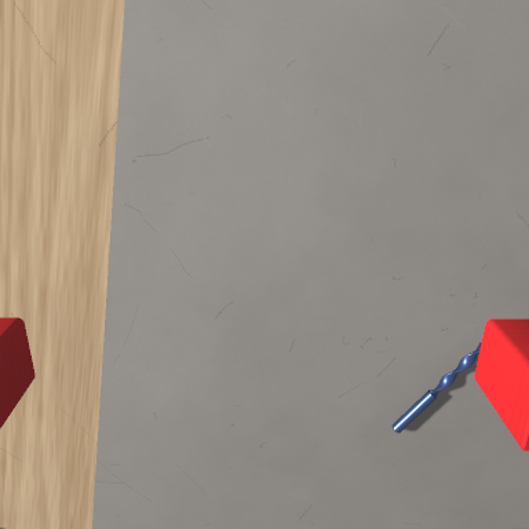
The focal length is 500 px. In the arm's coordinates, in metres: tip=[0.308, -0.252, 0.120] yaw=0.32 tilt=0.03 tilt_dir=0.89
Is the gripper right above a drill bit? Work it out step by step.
Drill bit: pixel (434, 393)
Going straight down, the gripper lands at: (248, 206)
Error right in the picture ≈ 0.090 m
Error up in the picture ≈ -0.092 m
Picture right, in the arm's axes = (cos(yaw), sin(yaw)) = (cos(0.32), sin(0.32)) = (0.949, 0.315)
Picture up, in the arm's axes = (-sin(yaw), cos(yaw)) = (-0.315, 0.949)
Move = error right × picture right + error up × picture up = 0.090 × (0.949, 0.315) + (-0.092) × (-0.315, 0.949) = (0.114, -0.059) m
Goal = tip + move = (0.308, -0.252) + (0.114, -0.059) = (0.422, -0.311) m
Distance to move = √(0.114² + (-0.059)²) = 0.128 m
Lined up (within 0.02 m)? 0.128 ≥ 0.02, so no
